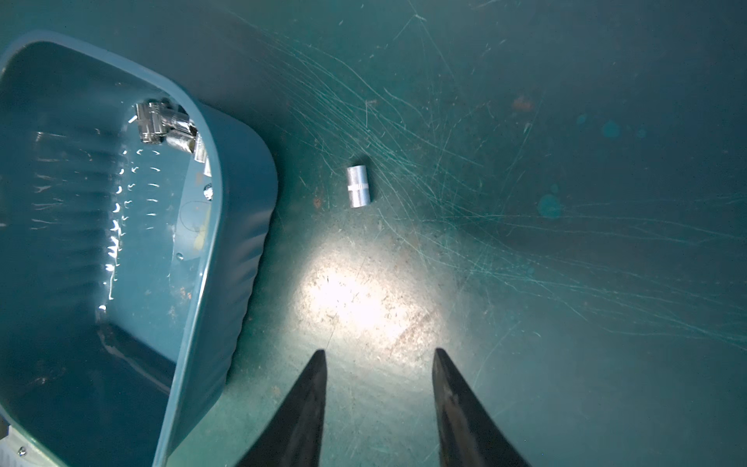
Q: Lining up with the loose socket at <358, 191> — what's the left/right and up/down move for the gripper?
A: Left 0.9 cm, up 3.5 cm.
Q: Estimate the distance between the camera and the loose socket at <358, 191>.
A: 15.8 cm.
